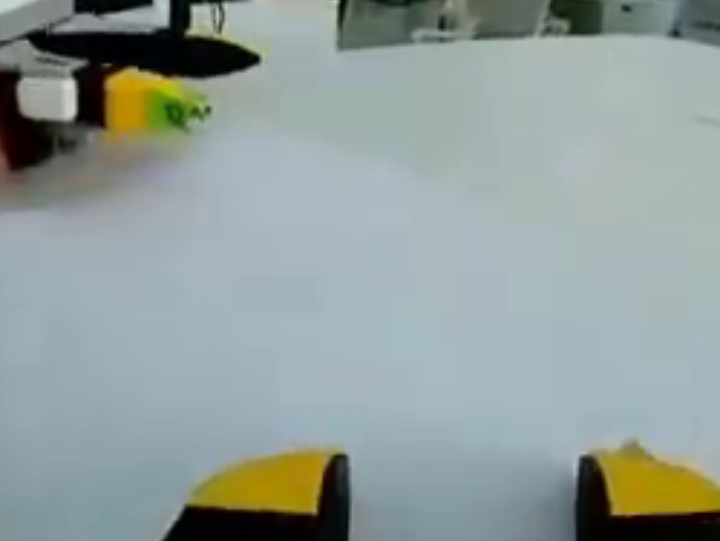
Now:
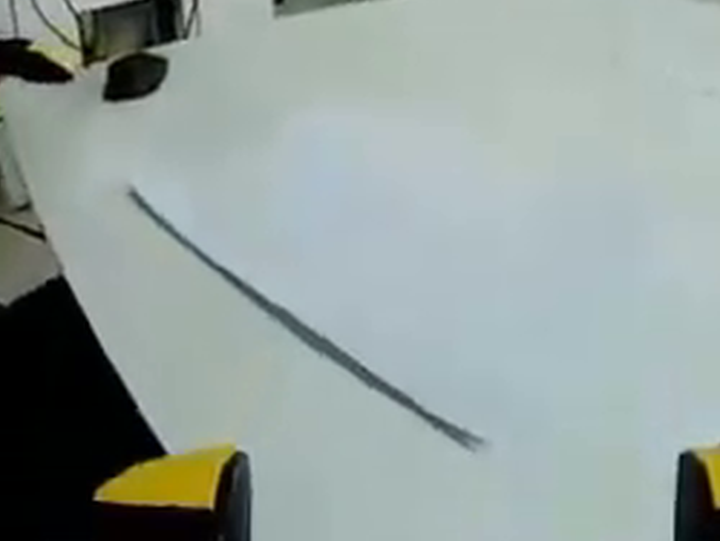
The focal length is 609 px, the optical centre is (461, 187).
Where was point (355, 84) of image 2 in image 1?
[342, 127]
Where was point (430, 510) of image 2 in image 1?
out of view
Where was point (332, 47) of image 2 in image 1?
[339, 86]
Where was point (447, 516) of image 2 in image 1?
out of view
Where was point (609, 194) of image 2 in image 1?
[717, 326]
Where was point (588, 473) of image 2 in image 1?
out of view
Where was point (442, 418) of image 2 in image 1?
out of view
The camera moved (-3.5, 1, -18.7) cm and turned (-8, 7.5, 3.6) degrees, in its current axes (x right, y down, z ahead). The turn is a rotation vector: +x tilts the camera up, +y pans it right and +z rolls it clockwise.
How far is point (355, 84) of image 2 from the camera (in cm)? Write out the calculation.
Match in image 1: (342, 127)
Lens distortion: small
Without the rotation = (342, 127) rotated by (8, -7.5, -3.6) degrees = (246, 46)
Parallax in x = 246 - 355 = -109 px
Pixels from centre = 246 - 461 = -215 px
Depth = (focal length · move right - pixels from centre · move ahead) / parallax = (609 · (-3.5) - (-215) · (-18.7)) / (-109) = (-2131.5 - 4020.5) / (-109) = -6152 / (-109) = 56.4 cm
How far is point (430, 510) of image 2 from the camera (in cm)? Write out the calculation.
Match in image 1: out of view, so can't triangulate
Depth by eye ≈ 17.9 cm
